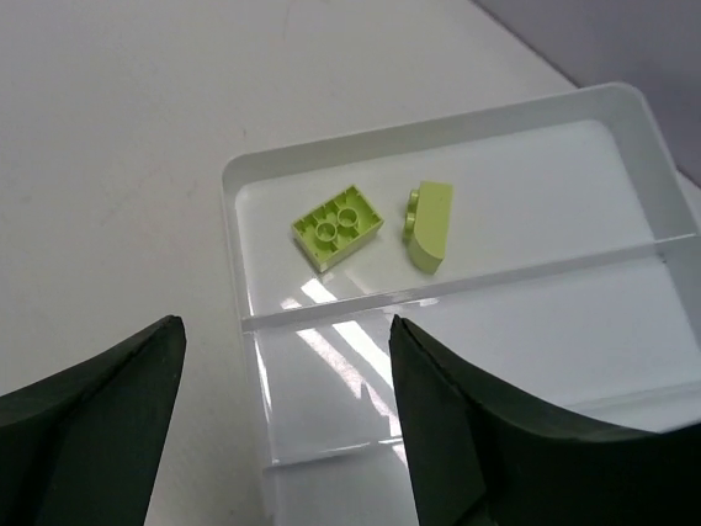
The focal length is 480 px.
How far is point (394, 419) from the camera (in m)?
0.282
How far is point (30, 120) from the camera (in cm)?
36.3
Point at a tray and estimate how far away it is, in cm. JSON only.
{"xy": [566, 290], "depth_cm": 29.6}
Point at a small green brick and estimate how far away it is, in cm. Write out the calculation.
Position in the image: (346, 222)
Opposite edges: (322, 204), (353, 252)
Size in the image = √((353 − 322)² + (252 − 204)²) = 57 px
Physical size ≈ 3.5 cm
Depth = focal length × physical size ÷ size in the image = 480 × 3.5 ÷ 57 = 29.5 cm
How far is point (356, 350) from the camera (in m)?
0.294
